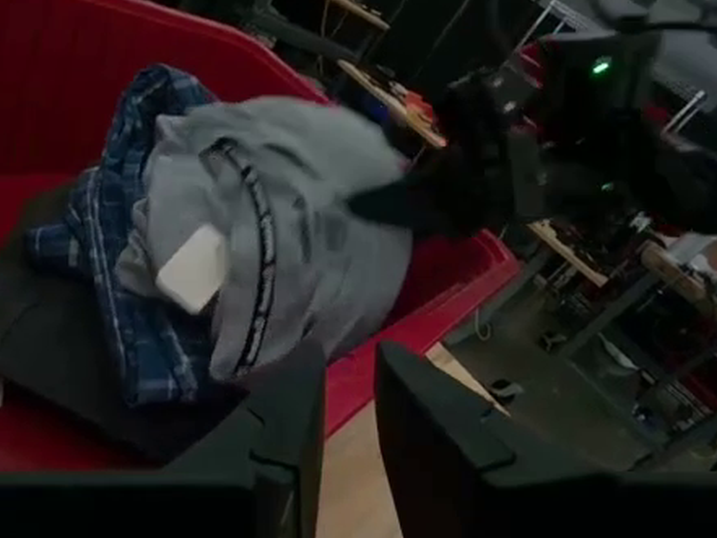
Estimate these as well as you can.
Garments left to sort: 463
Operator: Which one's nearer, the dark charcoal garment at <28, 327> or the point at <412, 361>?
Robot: point at <412, 361>
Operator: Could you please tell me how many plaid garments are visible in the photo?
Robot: One plaid garment
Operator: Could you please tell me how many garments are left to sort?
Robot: 463 garments
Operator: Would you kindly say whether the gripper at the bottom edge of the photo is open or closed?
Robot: Slightly open
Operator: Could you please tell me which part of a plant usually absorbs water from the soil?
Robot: The roots
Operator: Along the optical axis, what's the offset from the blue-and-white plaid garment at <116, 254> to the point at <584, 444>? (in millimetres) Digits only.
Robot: 2506
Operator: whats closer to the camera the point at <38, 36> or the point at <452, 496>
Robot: point at <452, 496>
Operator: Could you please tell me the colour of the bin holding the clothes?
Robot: The bin is red.
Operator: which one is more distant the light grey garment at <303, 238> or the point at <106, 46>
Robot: point at <106, 46>
